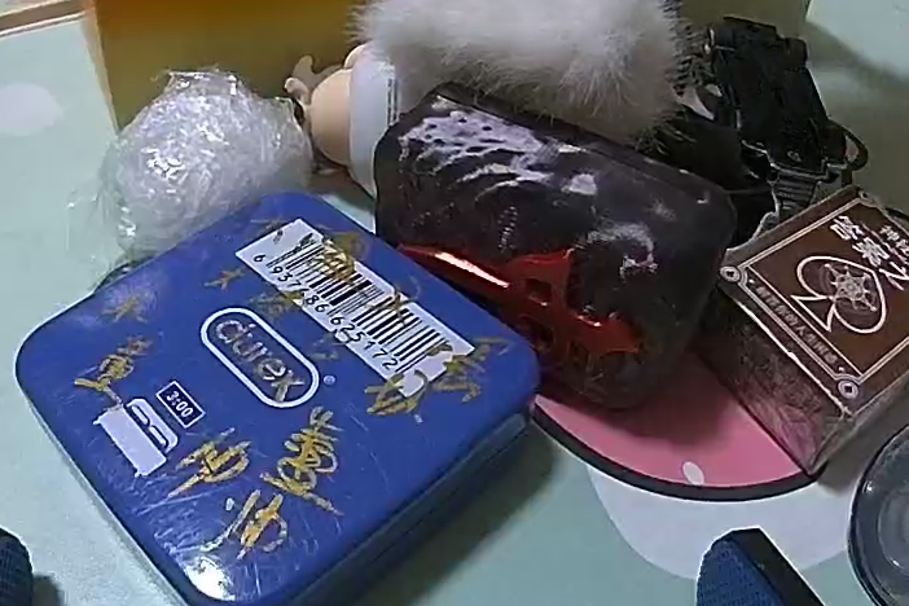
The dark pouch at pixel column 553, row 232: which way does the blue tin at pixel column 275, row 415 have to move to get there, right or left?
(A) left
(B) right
B
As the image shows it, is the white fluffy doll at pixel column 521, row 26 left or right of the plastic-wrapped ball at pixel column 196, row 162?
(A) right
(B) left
A
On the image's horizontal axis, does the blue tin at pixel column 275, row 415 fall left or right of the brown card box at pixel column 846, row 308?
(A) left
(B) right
A
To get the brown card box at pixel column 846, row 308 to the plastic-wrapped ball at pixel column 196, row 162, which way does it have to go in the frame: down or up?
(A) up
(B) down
A
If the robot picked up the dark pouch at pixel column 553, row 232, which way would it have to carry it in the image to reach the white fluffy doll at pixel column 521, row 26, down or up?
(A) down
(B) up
B
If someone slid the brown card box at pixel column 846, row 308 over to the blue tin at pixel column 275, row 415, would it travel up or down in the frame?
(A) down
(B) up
A
